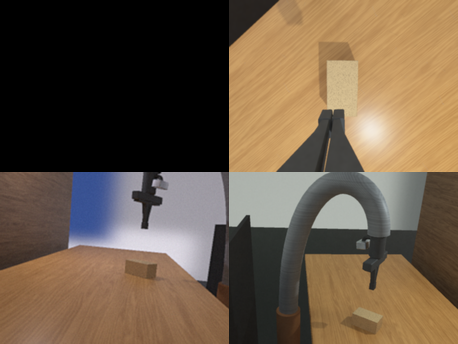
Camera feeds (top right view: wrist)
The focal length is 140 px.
estimated 3D distance, the spot at pixel (259, 106) to the spot at pixel (258, 69): 78 mm
the spot at pixel (331, 28) camera distance: 281 mm
the box @ (342, 86) camera depth: 248 mm
depth of the spot at pixel (258, 69): 288 mm
true distance the box @ (342, 86) to the spot at pixel (351, 78): 21 mm
